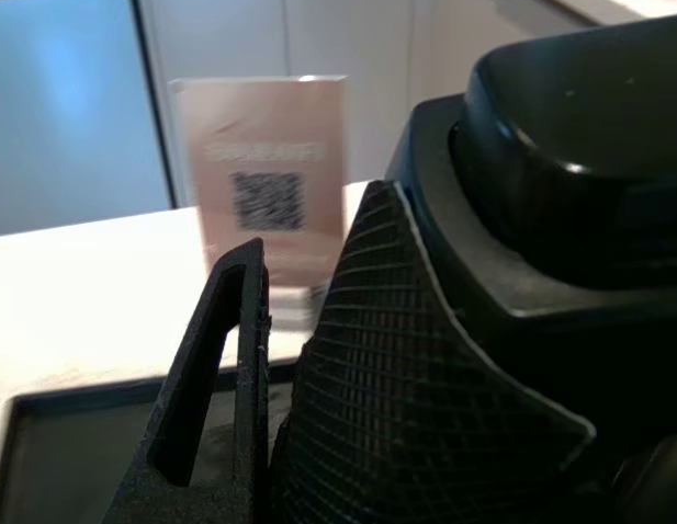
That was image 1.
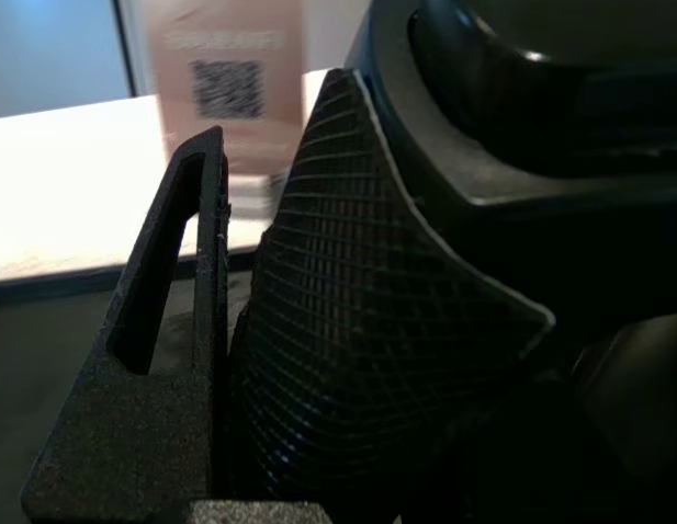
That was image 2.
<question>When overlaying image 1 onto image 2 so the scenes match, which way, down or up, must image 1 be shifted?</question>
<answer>up</answer>
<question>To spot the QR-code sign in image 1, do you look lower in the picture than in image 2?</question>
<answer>yes</answer>
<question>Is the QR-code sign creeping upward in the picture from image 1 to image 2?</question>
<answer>yes</answer>
